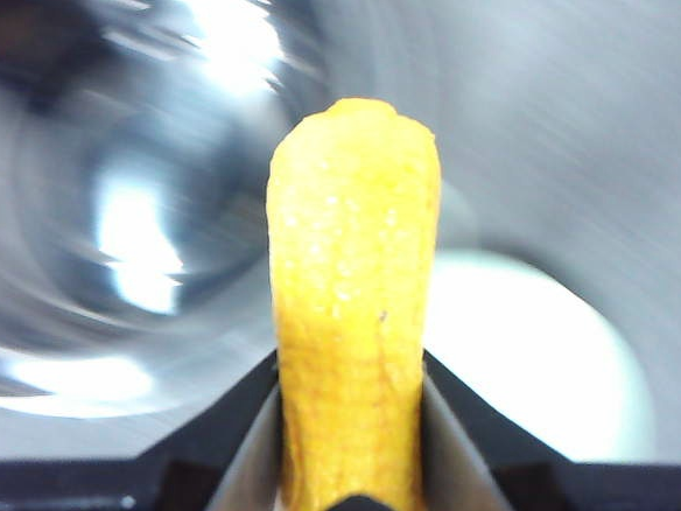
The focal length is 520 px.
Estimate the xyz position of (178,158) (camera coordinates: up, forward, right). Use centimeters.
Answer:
(5.6, 30.5, -9.3)

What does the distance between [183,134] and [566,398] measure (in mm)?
287

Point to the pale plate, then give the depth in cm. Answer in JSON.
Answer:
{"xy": [550, 355], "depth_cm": 33.7}

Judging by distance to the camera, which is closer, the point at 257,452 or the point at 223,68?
the point at 257,452

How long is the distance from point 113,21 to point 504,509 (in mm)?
292

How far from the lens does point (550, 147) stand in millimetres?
349

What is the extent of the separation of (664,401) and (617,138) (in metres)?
0.179

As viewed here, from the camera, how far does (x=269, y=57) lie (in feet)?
1.004

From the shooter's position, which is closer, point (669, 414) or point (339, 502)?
point (339, 502)

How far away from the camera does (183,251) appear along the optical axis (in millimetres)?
311

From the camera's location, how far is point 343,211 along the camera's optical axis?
0.331 ft

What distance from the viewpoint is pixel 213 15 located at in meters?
0.290

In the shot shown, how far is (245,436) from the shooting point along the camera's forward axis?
3.68 inches

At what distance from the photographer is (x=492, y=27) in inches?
13.85

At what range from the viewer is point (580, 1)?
35.5cm

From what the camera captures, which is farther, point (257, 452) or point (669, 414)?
point (669, 414)

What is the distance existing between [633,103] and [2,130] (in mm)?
382

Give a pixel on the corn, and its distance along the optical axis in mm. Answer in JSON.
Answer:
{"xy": [352, 317], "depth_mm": 100}

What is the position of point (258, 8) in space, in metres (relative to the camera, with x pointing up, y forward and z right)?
(0.139, 0.298, -0.046)
